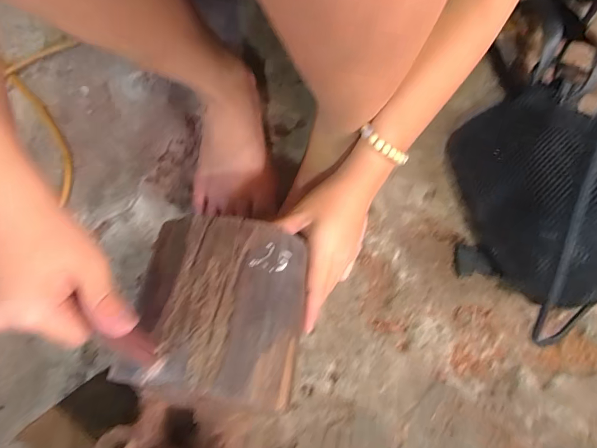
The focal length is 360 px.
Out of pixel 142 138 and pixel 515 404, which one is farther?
pixel 142 138

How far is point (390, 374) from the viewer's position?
1.048 feet

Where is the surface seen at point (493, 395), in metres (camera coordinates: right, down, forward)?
(0.169, 0.148, 0.310)

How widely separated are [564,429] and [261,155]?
1.163 feet

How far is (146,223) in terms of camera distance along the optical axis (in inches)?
15.06

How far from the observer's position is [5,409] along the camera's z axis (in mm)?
325

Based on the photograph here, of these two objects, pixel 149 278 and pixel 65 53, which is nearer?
pixel 149 278

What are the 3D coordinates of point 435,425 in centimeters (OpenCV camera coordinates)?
(11.7, 17.1, 30.5)

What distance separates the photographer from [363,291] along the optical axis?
1.141 ft

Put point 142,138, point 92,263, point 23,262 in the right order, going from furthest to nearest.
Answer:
1. point 142,138
2. point 92,263
3. point 23,262

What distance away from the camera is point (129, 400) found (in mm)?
298

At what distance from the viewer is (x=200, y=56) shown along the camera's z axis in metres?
0.287

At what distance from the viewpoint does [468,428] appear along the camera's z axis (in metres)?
0.302

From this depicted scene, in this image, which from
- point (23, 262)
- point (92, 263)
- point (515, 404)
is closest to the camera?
point (23, 262)

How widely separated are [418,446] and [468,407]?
0.177 feet

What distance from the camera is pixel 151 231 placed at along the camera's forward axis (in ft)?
1.251

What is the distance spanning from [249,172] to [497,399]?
301 millimetres

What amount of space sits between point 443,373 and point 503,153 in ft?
0.690

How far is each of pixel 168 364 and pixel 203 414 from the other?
3.7 centimetres

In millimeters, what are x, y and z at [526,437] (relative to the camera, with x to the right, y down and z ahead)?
(188, 176, 295)

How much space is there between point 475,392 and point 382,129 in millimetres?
239

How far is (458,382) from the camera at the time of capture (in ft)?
1.038

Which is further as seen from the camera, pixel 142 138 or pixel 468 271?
pixel 142 138
